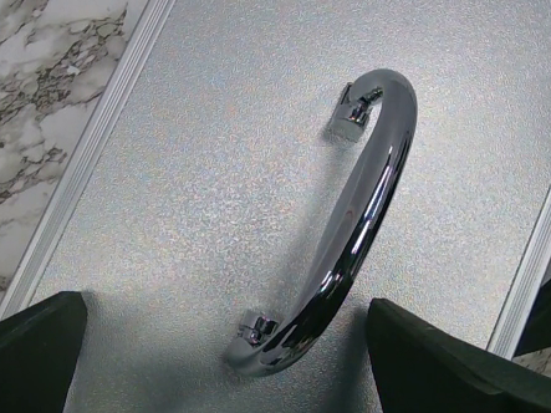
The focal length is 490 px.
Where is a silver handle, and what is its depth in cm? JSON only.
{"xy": [264, 348], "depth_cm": 12.1}
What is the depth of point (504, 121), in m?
0.160
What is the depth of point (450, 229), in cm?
15.7
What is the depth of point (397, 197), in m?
0.157
